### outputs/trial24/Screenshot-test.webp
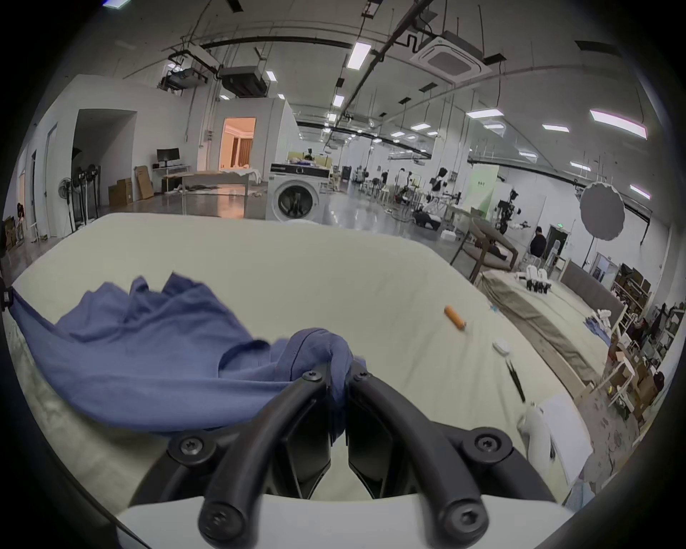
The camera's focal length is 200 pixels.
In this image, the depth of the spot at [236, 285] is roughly 0.412 meters.
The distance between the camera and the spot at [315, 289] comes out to 0.458 meters.
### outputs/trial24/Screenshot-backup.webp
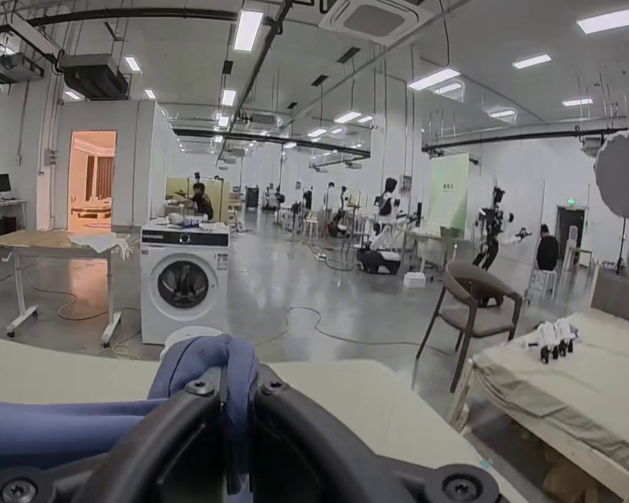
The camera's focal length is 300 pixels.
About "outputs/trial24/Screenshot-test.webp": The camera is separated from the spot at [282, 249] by 0.614 meters.
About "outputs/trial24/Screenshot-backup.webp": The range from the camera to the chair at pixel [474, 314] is 1.710 meters.
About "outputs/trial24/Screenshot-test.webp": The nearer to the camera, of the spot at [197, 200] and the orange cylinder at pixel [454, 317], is the orange cylinder at pixel [454, 317].
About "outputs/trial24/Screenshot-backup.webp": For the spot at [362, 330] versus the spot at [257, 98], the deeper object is the spot at [257, 98].
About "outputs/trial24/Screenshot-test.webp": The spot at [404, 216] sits 5.267 meters from the camera.
